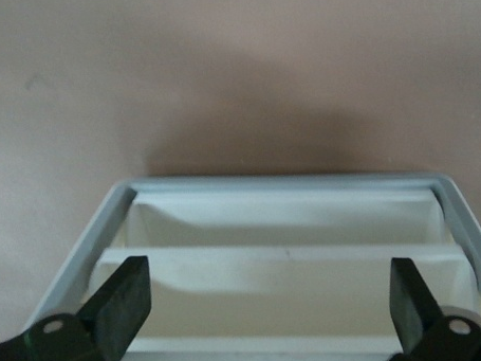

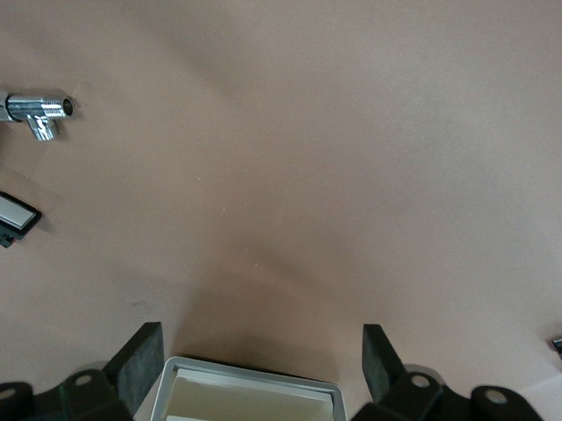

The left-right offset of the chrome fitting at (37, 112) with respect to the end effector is 0.20 m to the left.
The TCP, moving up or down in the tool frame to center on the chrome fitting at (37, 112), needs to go 0.14 m up.
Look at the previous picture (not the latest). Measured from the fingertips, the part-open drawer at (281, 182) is 0.18 m away.
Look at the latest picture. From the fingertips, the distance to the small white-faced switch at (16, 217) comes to 0.33 m.
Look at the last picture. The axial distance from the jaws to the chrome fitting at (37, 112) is 0.13 m.
